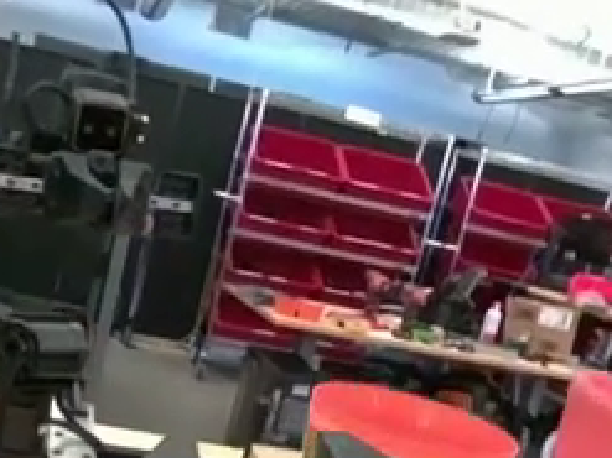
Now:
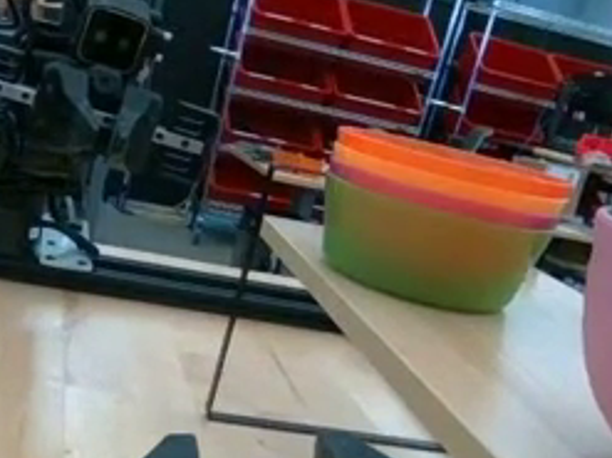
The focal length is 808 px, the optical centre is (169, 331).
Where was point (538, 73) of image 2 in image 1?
[528, 214]
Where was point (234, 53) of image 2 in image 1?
[236, 197]
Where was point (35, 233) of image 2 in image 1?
[44, 430]
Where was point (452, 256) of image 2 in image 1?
out of view
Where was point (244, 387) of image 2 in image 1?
out of view
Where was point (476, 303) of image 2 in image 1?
out of view
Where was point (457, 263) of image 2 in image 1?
out of view
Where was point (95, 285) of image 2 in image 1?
out of view
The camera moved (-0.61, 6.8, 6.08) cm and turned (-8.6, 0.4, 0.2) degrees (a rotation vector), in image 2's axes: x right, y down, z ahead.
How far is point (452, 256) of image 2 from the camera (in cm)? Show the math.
Match in image 1: out of view, so can't triangulate
Depth ≈ 37.2 cm
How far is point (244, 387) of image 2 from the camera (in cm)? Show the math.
Match in image 1: out of view, so can't triangulate
Depth ≈ 62.7 cm
